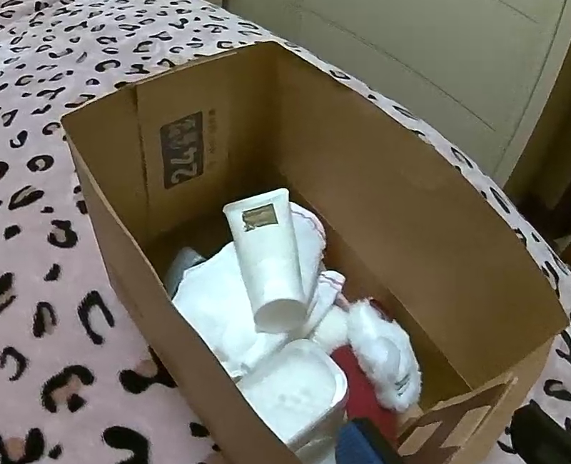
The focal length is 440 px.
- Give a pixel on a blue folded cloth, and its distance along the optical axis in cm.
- No blue folded cloth in view, so I can't say.
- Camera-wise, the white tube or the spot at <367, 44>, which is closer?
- The white tube, it seems.
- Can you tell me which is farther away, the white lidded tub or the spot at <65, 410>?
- The spot at <65, 410> is further.
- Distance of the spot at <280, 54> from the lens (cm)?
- About 25.9 cm from the camera.
